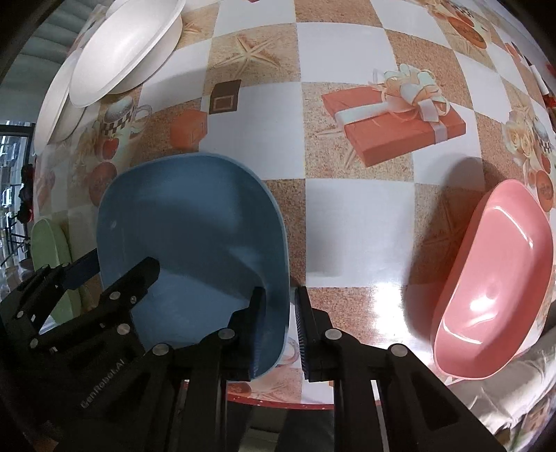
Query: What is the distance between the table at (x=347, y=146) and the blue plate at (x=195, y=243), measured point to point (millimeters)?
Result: Around 111 millimeters, point to point.
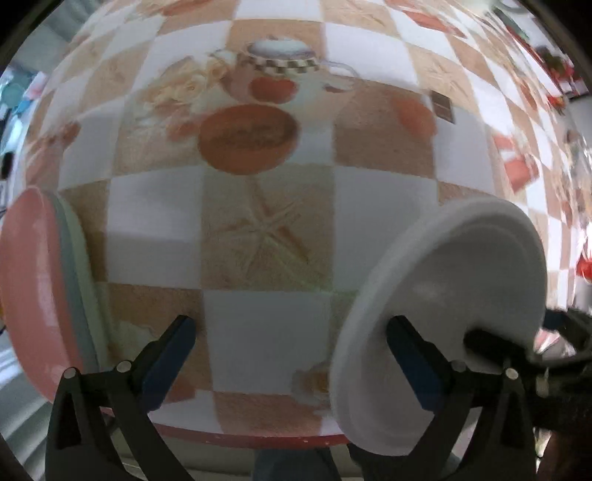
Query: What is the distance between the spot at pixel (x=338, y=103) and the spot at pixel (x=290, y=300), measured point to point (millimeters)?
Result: Around 101 millimeters, point to point.
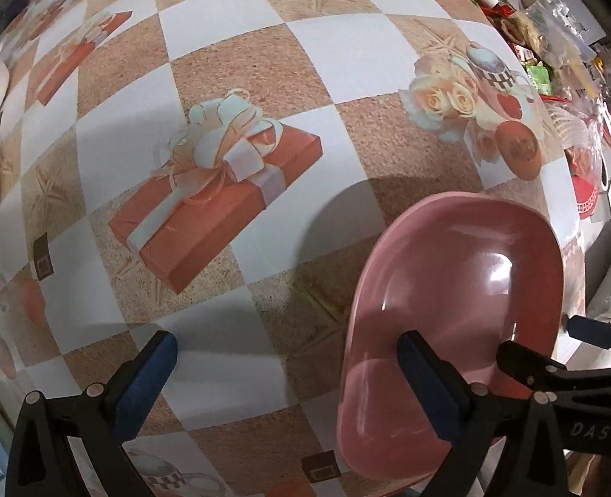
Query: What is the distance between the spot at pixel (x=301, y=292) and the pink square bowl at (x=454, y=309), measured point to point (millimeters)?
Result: Around 75 millimeters, point to point.
